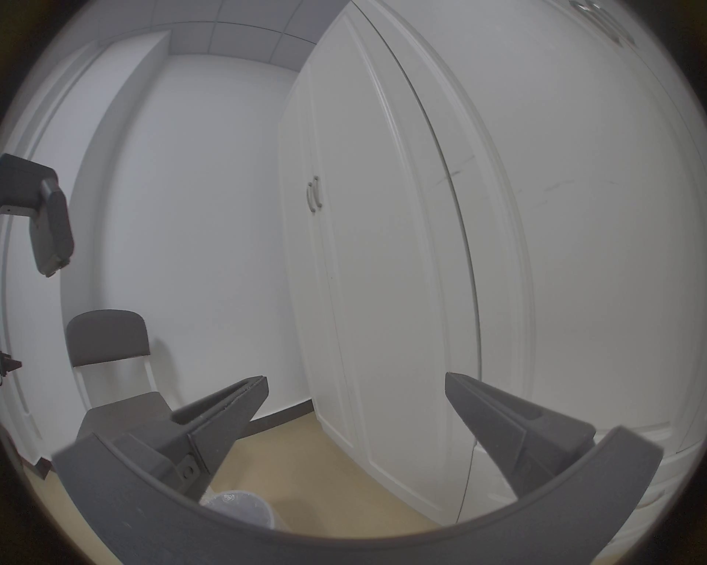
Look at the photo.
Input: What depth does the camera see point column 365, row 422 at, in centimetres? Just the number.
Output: 50.5
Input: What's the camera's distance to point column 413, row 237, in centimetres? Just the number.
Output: 31.3
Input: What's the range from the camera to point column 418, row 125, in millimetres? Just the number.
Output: 259
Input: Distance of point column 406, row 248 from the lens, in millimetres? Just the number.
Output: 328
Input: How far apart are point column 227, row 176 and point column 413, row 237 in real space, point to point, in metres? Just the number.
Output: 1.168
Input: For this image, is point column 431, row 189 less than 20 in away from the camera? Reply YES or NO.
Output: YES
